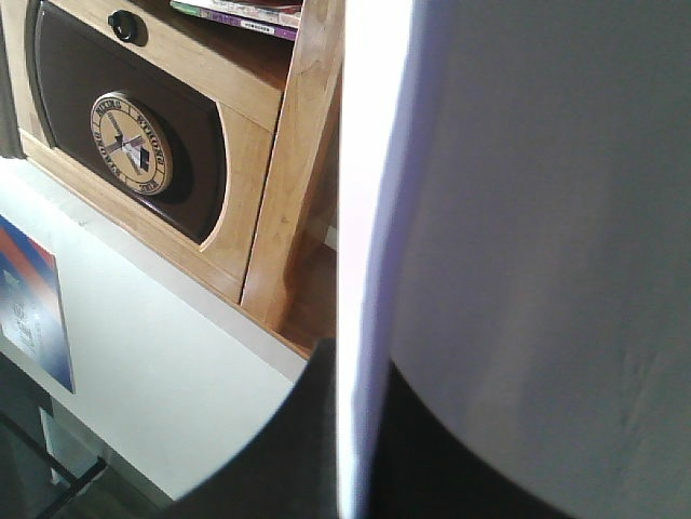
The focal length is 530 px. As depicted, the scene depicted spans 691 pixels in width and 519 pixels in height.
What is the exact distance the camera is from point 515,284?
1.002 ft

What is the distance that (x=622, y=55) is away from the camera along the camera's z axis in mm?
291

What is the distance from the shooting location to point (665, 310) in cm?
30.2

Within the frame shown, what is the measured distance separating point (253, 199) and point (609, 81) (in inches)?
19.51

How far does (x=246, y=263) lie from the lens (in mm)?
815

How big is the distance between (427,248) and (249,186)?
42.7 centimetres

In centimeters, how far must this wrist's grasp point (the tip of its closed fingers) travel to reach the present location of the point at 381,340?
2.2

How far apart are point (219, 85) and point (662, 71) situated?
475mm

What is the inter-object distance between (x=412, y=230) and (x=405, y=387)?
0.192 meters

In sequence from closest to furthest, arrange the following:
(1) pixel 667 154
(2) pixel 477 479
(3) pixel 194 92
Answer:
(2) pixel 477 479 < (1) pixel 667 154 < (3) pixel 194 92

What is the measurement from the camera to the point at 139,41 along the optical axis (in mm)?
655

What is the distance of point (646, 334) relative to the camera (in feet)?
1.002

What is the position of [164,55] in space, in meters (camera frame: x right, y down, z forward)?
(-0.213, -0.225, 0.643)

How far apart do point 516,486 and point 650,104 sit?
11.15 inches

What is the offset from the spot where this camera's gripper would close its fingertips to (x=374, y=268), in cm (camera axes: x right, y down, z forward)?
(0.5, -2.5, -2.9)

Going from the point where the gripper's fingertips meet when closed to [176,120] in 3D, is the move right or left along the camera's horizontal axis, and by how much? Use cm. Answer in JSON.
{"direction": "left", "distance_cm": 21.4}

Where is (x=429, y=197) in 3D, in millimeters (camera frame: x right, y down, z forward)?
(54, -28, 328)

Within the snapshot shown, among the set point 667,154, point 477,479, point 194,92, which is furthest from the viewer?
point 194,92

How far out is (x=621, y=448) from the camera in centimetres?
30.5

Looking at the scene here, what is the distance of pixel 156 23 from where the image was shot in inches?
24.68

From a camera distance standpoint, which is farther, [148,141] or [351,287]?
[148,141]

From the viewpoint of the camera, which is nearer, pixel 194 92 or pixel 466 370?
pixel 466 370

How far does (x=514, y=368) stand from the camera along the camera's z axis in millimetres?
308

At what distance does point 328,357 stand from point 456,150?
0.855 feet

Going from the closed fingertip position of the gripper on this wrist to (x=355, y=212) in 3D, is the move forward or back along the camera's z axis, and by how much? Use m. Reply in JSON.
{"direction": "back", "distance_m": 0.030}

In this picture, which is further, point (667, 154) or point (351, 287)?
point (667, 154)

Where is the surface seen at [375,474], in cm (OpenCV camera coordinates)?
(0.5, 3.1, 7.2)
